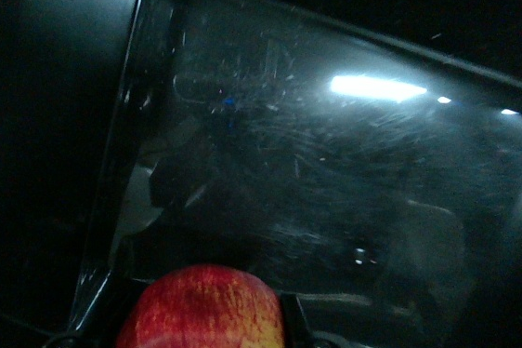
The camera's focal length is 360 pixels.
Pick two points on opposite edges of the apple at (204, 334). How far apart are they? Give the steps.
Actual size ~ 5.6 cm
Endpoints: (119, 334), (282, 334)
Apparent size = 282 - 119 = 163 px
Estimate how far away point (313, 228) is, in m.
0.197
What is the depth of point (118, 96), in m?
0.181
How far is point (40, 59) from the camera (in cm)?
11.6
